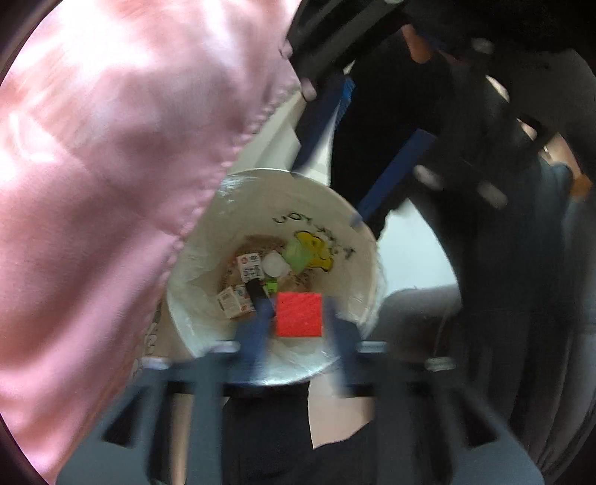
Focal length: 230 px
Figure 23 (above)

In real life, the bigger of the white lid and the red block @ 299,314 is the white lid.
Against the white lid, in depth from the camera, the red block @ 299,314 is closer.
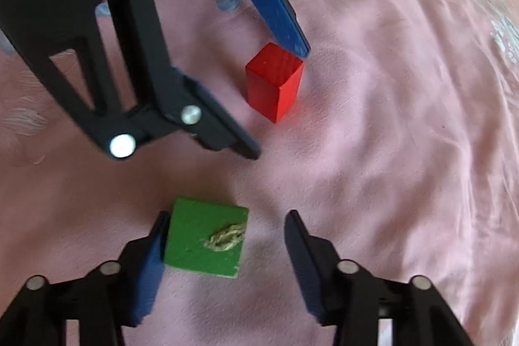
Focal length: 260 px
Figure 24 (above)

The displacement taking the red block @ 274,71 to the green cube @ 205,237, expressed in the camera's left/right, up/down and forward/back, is 3 centimeters to the left, 7 centimeters down and 1 centimeter back.
